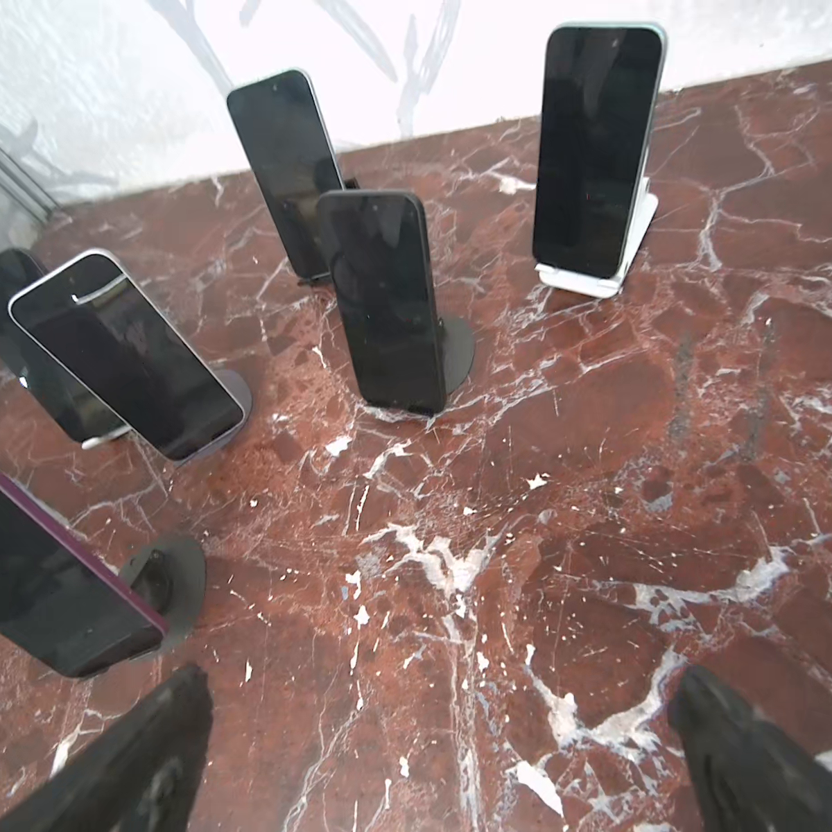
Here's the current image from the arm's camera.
Viewed in portrait after an anticlockwise quarter-turn, does the white stand at pixel x=602, y=287 lie toward the bottom or top?
Top.
Which side of the frame, left or right, is free of the white stand at pixel x=602, y=287?
Left.
